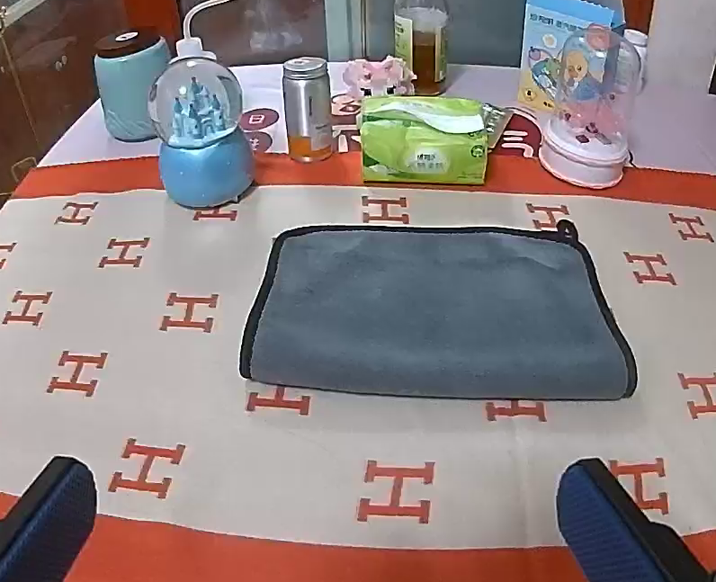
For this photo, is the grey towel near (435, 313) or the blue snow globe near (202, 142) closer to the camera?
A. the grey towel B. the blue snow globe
A
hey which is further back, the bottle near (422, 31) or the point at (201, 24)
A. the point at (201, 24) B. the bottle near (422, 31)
A
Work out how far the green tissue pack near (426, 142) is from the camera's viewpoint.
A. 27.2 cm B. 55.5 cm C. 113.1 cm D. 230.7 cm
B
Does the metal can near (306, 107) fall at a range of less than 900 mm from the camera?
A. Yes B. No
A
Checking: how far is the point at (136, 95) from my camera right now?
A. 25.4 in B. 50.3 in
A
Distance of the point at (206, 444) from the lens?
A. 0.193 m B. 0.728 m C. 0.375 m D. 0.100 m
C
